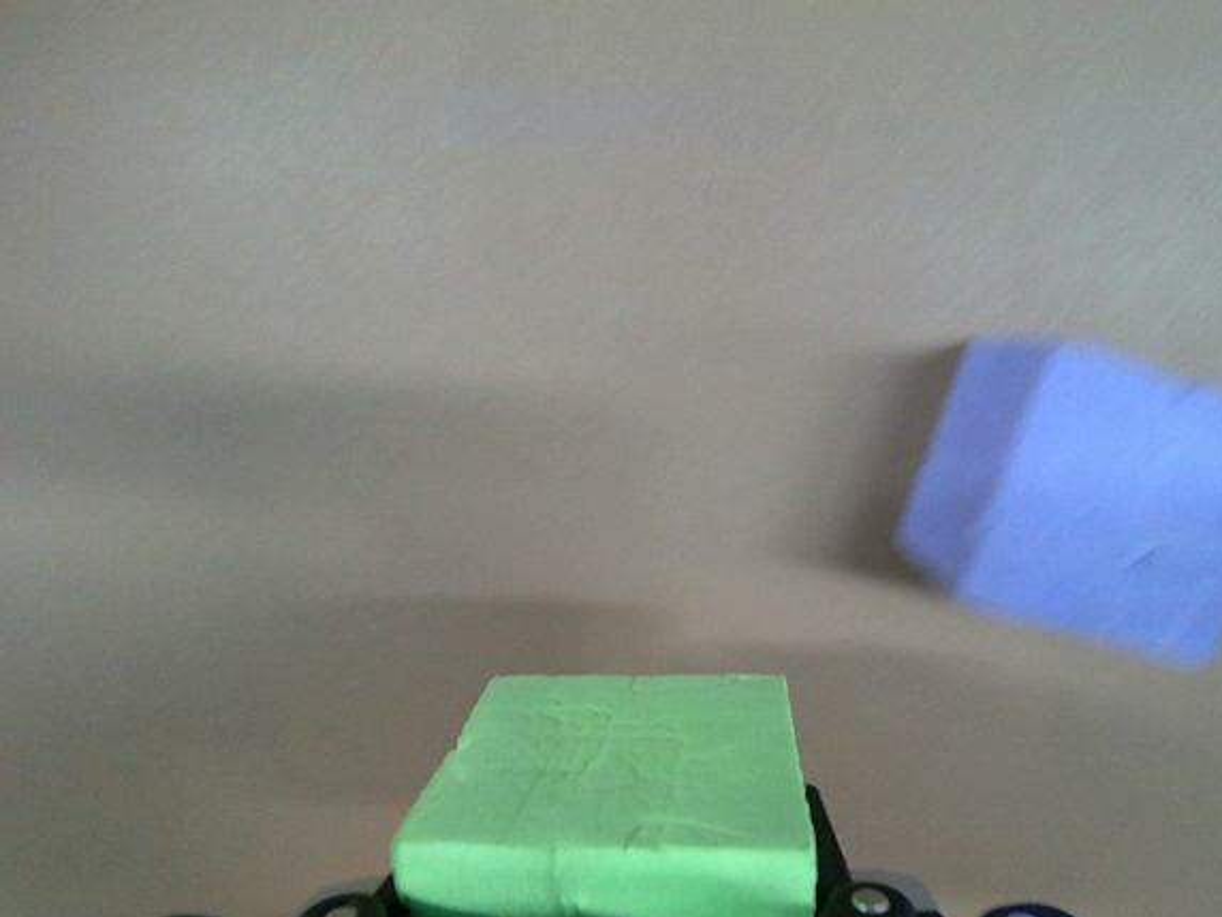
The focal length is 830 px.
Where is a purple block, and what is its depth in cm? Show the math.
Position in the image: (1111, 524)
Opposite edges: (1065, 632), (1145, 363)
Span in the image = sqrt((1145 - 1065)^2 + (632 - 363)^2) = 281 px
Actual span ≈ 5.9 cm
Distance = focal length * actual span / span in the image = 830 * 5.9 / 281 = 17.4 cm
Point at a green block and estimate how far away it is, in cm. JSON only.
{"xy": [609, 845], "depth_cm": 10.7}
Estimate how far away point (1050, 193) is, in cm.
21.7
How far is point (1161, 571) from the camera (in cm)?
17.9
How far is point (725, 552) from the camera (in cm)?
24.1
